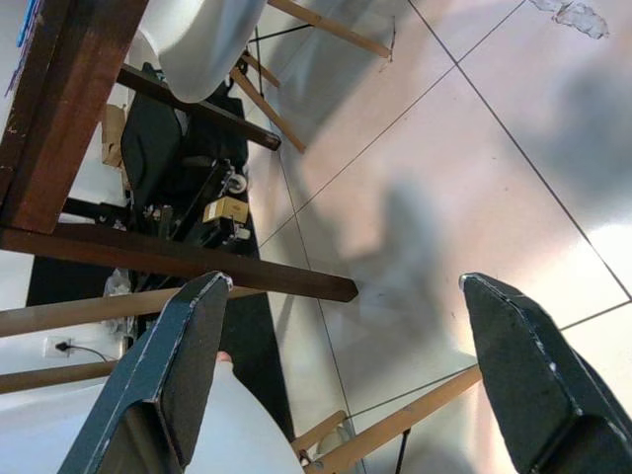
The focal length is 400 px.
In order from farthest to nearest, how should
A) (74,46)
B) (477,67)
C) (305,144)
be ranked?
(305,144) → (477,67) → (74,46)

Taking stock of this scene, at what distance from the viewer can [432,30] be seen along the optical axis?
3.153 ft

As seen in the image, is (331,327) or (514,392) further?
(331,327)

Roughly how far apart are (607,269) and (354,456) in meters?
0.46

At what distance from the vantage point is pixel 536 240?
0.69m

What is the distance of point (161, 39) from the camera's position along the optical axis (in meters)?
0.95

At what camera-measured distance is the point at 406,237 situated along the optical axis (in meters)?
0.88

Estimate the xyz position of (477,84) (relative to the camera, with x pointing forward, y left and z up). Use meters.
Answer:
(0.835, -0.329, 0.301)

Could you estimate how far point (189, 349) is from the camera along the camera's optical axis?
82 millimetres

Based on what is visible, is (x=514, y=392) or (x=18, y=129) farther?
(x=18, y=129)

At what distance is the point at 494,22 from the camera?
0.84m

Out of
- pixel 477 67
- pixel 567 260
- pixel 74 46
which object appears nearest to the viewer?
pixel 74 46

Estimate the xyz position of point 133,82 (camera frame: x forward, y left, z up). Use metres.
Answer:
(1.037, 0.470, 0.378)

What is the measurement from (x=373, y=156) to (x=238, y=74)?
0.42 meters

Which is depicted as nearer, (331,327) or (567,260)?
(567,260)

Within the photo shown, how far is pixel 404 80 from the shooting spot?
0.99 m

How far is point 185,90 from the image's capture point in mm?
966

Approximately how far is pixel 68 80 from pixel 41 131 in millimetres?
69

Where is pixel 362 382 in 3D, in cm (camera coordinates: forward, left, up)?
(88.3, -9.8, -33.2)

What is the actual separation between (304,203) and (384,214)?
0.32 metres

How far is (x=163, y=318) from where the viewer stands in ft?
0.27

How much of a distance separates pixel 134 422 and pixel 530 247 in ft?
2.43

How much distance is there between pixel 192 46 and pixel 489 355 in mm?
956
